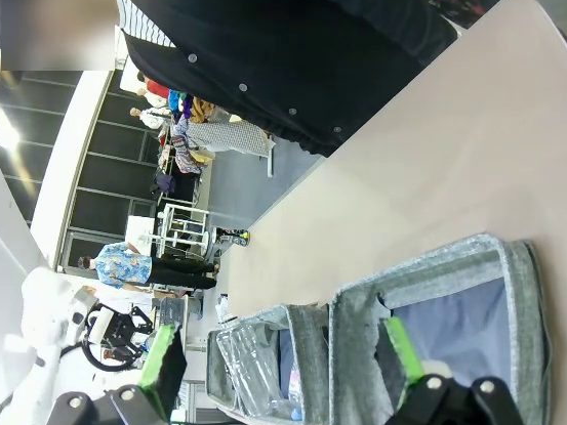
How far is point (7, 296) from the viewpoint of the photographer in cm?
314.1

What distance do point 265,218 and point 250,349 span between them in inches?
15.71

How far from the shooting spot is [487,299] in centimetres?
36.1

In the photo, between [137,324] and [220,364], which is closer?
[137,324]

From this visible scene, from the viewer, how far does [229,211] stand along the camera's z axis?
4775 mm

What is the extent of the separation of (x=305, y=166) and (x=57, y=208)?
4.372 m

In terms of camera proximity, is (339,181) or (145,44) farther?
(339,181)

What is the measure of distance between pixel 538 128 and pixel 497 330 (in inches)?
8.91

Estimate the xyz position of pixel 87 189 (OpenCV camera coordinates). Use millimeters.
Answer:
(-3355, -405, 5729)

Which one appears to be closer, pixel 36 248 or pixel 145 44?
pixel 145 44

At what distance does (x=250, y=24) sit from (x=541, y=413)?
2.000ft

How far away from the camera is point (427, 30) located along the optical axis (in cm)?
50.4

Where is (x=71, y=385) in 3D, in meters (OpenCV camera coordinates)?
(-2.918, 2.378, 4.112)

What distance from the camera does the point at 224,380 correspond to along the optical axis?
1.069 metres

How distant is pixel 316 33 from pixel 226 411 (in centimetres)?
95.0

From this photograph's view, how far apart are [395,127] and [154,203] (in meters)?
6.246

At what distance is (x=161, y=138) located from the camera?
606.2cm

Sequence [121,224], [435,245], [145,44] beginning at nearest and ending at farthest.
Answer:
[435,245], [145,44], [121,224]

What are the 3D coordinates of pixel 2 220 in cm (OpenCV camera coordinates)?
(-279.3, 6.3, 293.6)

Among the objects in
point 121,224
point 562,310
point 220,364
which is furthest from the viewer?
point 121,224

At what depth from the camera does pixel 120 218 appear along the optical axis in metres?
5.982

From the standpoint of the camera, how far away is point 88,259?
557.0 centimetres

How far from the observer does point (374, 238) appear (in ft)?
1.930
